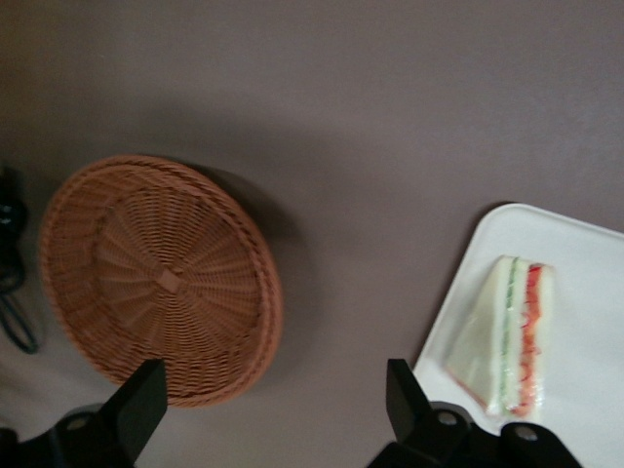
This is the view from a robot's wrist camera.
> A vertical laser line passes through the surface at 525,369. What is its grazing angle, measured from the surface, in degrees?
42 degrees
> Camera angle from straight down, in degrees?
21 degrees
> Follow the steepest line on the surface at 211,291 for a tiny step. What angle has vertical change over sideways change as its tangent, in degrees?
2 degrees
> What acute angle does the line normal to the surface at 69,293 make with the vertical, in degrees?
59 degrees
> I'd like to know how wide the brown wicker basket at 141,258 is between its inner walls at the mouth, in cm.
27.1 centimetres
